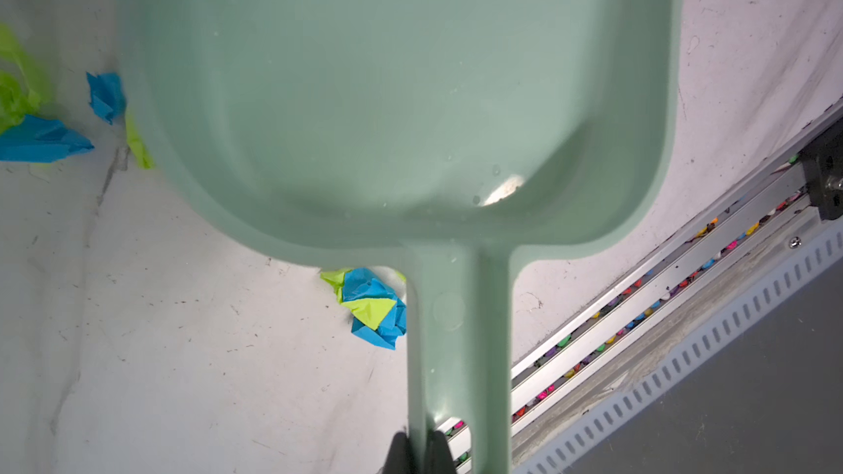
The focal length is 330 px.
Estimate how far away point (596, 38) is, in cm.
11.0
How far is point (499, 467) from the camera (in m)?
0.089
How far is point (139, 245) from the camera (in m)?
0.197
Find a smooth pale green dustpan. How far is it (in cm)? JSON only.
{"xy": [430, 125], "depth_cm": 10.9}
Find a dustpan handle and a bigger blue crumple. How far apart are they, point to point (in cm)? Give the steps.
Dustpan handle: pixel (476, 349), depth ~ 8.9 cm
Bigger blue crumple: pixel (40, 142), depth ~ 16.0 cm
Gap in the image plane ~ 21.3 cm
Depth gap = 16.0 - 8.9 = 7.1 cm
Total distance = sqrt(gap in the image plane**2 + depth gap**2) = sqrt(21.3**2 + 7.1**2) = 22.5 cm
